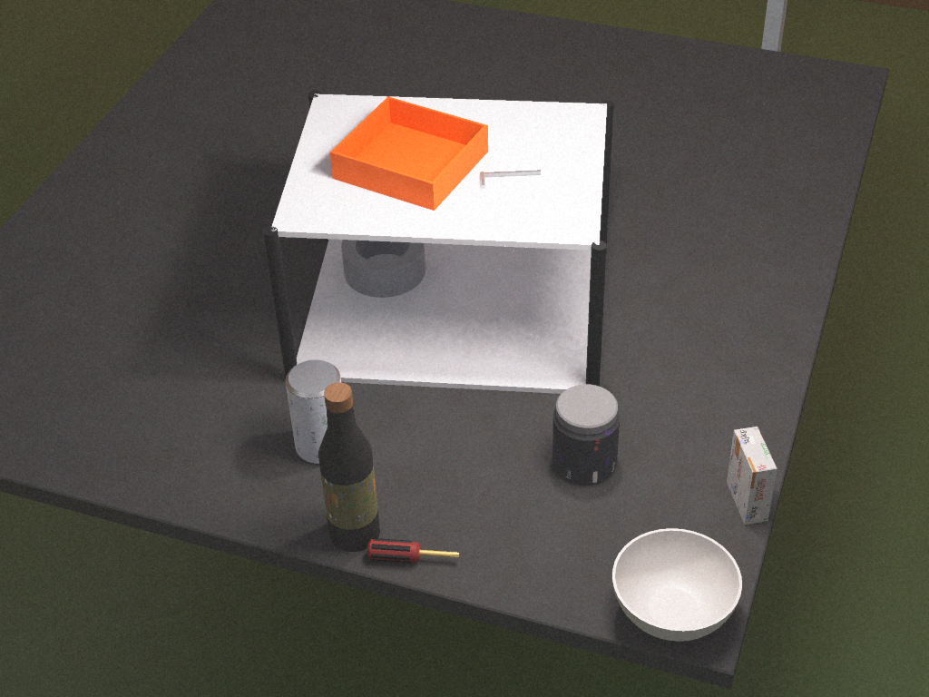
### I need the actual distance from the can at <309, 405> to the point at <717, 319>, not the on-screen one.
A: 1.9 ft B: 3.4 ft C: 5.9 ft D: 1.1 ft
A

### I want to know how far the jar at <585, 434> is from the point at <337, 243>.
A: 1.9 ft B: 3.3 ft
A

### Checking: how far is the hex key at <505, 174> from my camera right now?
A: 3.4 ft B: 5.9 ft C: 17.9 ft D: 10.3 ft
B

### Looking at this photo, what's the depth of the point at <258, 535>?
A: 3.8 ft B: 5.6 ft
B

